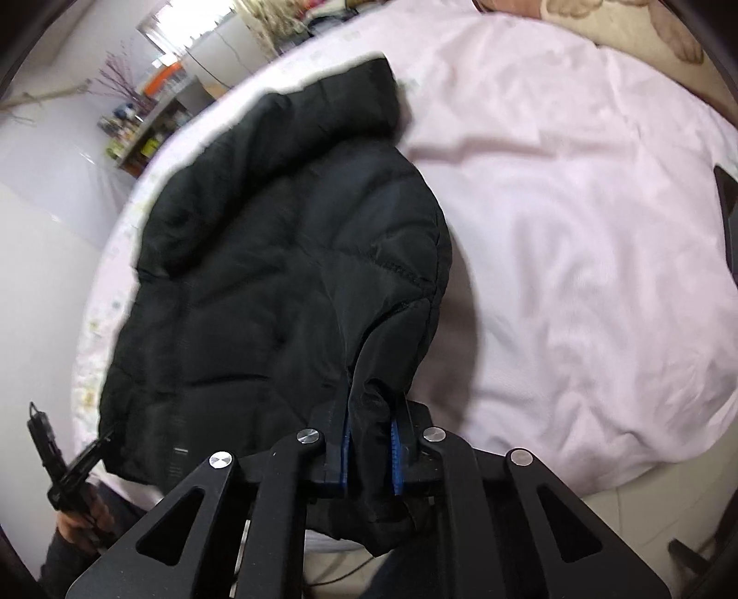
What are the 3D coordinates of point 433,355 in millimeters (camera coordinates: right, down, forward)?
(39, 27, 163)

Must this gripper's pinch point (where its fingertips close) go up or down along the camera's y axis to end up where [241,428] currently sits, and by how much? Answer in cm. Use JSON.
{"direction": "down", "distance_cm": 4.7}

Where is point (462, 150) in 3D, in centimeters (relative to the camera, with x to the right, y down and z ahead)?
(8.5, -14.1, 21.4)

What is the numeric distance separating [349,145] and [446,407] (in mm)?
249

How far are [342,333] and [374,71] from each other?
321 millimetres

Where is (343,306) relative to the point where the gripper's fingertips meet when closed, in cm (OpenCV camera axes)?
(-1.2, -3.8, 0.6)

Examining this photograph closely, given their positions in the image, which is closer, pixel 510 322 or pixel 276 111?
pixel 510 322

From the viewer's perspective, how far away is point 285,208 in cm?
23.6

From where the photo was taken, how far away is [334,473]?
0.067 m

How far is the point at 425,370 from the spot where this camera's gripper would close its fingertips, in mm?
46

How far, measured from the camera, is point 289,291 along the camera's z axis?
0.198 m

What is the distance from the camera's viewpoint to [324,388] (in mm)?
150

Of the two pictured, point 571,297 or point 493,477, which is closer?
point 493,477

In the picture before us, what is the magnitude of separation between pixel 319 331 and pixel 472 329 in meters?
0.090

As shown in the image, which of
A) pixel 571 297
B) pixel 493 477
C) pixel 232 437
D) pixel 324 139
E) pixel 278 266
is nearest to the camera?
pixel 493 477

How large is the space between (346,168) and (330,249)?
9.0 cm

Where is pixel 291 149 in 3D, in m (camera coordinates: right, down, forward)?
(-0.080, -0.172, 0.264)

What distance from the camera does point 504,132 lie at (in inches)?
7.83

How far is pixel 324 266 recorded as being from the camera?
18.3 cm

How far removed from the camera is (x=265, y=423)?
16.6cm

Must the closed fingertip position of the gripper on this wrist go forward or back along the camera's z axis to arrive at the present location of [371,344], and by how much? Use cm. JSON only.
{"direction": "back", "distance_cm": 2.4}

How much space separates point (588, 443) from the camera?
11.2 centimetres

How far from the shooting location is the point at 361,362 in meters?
0.103

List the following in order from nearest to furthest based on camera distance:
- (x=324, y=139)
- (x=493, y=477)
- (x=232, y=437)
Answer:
1. (x=493, y=477)
2. (x=232, y=437)
3. (x=324, y=139)

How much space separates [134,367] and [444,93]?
53.2cm

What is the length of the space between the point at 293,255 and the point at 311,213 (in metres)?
0.040
